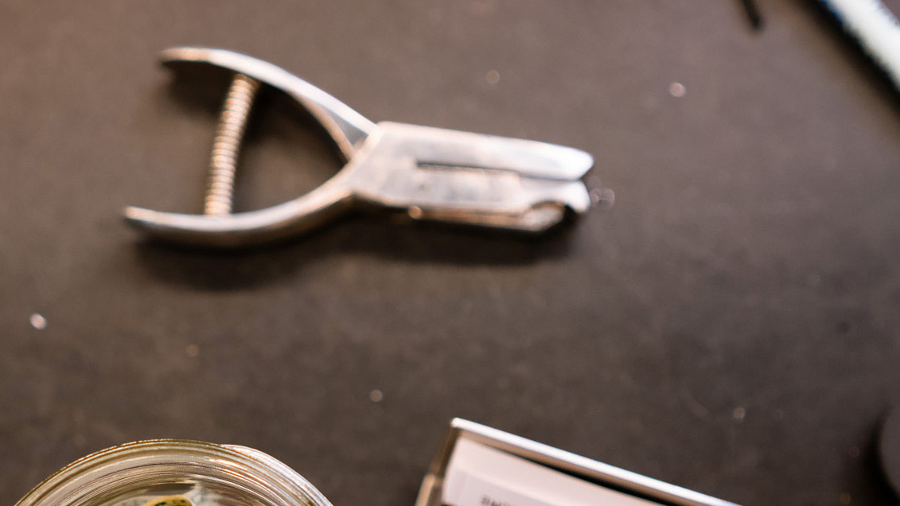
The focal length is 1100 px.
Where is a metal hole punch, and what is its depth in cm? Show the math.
Location: (372, 172)
Edges: (128, 208), (586, 186)
Size in the image = √((586 − 128)² + (208 − 186)²) = 459 px
Physical size ≈ 13.1 cm
Distance from the camera = focal length × physical size ÷ size in the image = 1100 × 13.1 ÷ 459 = 31.4 cm
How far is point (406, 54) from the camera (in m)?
0.331
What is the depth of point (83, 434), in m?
0.307
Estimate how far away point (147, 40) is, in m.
0.330
